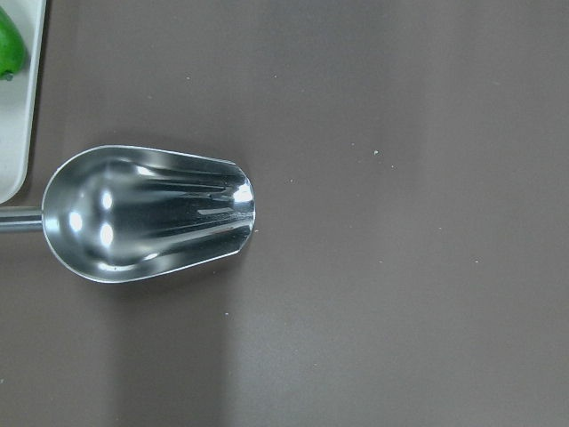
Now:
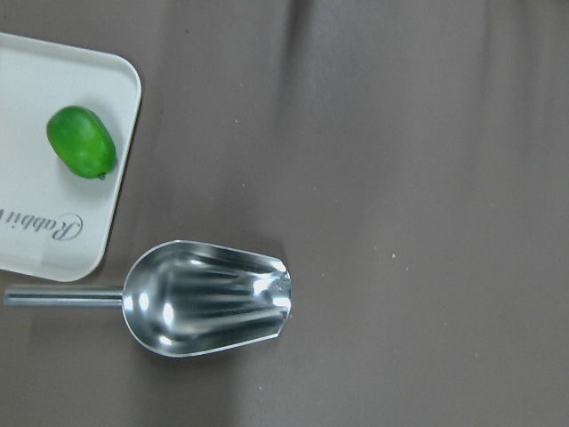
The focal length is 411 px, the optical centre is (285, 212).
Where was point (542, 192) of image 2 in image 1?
[557, 62]
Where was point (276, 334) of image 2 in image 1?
[237, 250]
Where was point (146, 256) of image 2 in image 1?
[65, 166]
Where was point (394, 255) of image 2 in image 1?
[376, 152]
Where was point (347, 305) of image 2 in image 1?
[321, 214]
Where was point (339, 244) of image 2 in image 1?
[308, 142]
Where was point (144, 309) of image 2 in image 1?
[76, 231]
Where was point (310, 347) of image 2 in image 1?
[281, 264]
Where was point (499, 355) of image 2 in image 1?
[503, 261]
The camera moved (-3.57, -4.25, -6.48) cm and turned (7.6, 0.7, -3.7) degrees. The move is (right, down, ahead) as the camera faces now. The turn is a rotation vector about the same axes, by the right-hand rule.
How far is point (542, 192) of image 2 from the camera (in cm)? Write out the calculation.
In image 1: (557, 62)
Lens distortion: small
With the camera's turn undone = (557, 62) rotated by (-7.6, -0.7, 3.7) degrees = (547, 139)
Disparity in y = 139 − 192 = -53 px
Pixels from centre = 139 − 212 = -73 px
Depth = (focal length × move down − pixels from centre × move ahead) ÷ disparity = (411 × (-4.25) − (-73) × (-6.48)) ÷ (-53) = (-1746.75 − 473.04) ÷ (-53) = -2219.79 ÷ (-53) = 41.9 cm
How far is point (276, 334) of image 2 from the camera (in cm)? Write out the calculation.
In image 1: (237, 250)
Lens distortion: small
With the camera's turn undone = (237, 250) rotated by (-7.6, -0.7, 3.7) degrees = (227, 303)
Disparity in x = 227 − 276 = -49 px
Pixels from centre = 227 − 285 = -58 px
Depth = (focal length × move right − pixels from centre × move ahead) ÷ disparity = (411 × (-3.57) − (-58) × (-6.48)) ÷ (-49) = (-1467.27 − 375.84) ÷ (-49) = -1843.11 ÷ (-49) = 37.6 cm
